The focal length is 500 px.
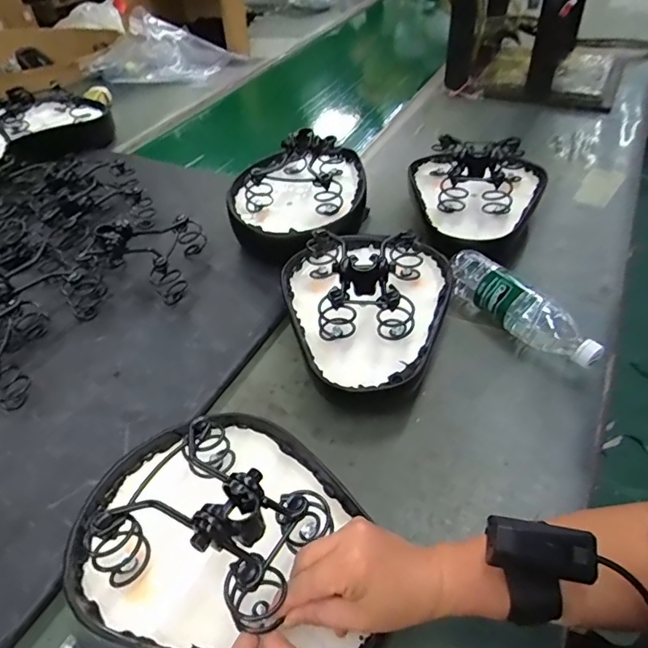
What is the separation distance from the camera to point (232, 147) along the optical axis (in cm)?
176.1

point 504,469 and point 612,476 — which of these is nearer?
point 504,469

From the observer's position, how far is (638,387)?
141.5 cm

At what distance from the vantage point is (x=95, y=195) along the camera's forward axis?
0.91 meters

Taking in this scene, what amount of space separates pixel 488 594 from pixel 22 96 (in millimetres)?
1241

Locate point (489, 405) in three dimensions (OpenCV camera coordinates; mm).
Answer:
(194, 95, 576)

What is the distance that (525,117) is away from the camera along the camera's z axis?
1.16 metres

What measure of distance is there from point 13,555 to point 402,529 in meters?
0.38

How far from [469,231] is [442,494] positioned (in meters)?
0.40

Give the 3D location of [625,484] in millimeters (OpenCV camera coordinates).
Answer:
(772, 411, 1252)

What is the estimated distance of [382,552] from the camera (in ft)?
1.14

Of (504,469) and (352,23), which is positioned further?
(352,23)

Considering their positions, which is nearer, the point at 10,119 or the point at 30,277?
the point at 30,277

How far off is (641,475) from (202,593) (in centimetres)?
125.2

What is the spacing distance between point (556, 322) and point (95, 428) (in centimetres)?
56.9

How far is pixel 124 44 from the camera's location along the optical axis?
4.869 feet

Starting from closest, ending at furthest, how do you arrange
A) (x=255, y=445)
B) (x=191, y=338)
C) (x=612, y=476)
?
(x=255, y=445) < (x=191, y=338) < (x=612, y=476)

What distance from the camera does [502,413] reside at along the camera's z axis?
56.7 centimetres

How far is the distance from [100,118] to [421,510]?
1.11 metres

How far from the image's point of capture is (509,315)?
2.088ft

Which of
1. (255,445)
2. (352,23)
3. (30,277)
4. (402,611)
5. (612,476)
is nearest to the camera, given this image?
(402,611)

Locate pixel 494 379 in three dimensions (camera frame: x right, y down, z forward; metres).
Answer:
(0.208, 0.068, 0.602)

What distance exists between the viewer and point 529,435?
0.55 metres
